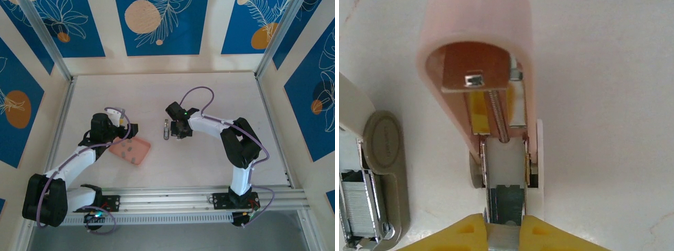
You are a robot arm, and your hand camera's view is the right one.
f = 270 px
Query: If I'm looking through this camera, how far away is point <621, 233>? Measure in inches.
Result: 4.6 in
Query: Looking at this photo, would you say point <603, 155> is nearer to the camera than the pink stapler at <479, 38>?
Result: No
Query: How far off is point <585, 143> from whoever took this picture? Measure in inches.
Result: 4.4 in
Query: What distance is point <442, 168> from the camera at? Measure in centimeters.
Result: 12.0 cm
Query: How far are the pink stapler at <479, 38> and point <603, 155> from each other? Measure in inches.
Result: 3.3 in
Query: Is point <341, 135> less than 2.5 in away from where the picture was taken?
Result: No
